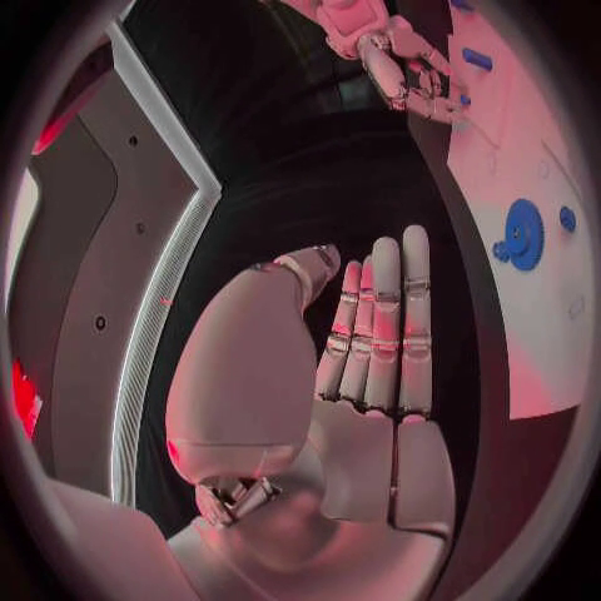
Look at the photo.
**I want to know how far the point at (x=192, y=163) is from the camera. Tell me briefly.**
Depth: 1.27 m.

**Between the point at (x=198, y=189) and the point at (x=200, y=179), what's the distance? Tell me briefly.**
roughly 0.10 m

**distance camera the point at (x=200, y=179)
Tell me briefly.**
Roughly 1.33 m.

